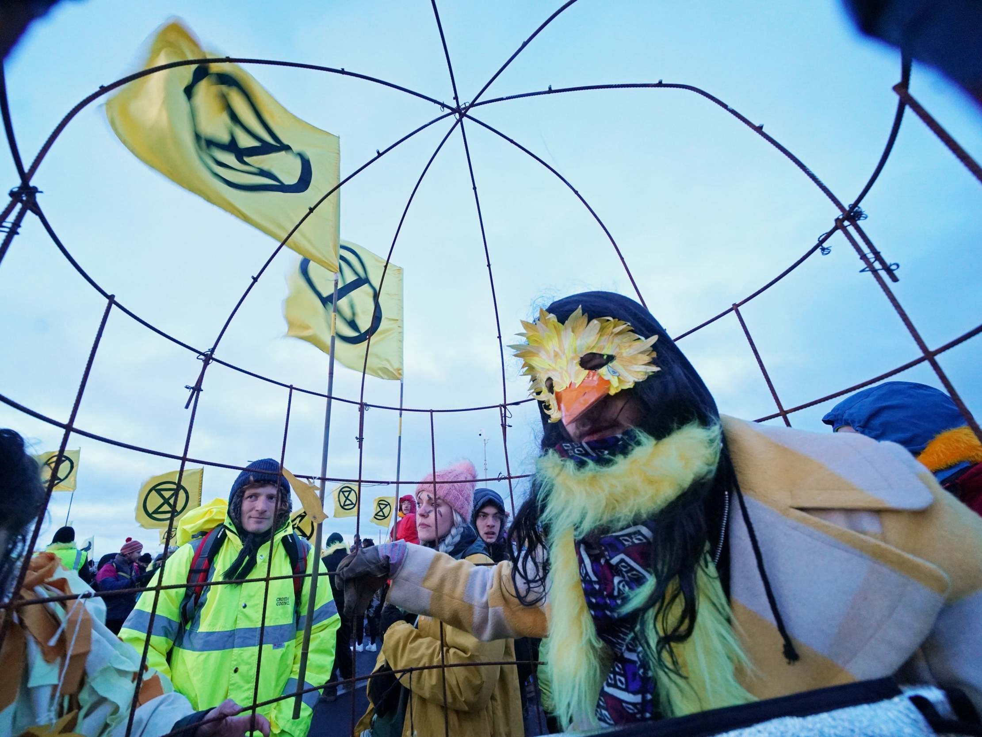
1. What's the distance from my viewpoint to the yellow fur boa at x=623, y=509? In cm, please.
77.9
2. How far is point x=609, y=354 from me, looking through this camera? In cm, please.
87.1
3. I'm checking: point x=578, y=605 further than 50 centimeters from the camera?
yes
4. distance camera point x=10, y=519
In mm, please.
820
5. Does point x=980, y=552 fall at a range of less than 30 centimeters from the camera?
no
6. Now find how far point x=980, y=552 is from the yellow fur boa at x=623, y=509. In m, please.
0.395
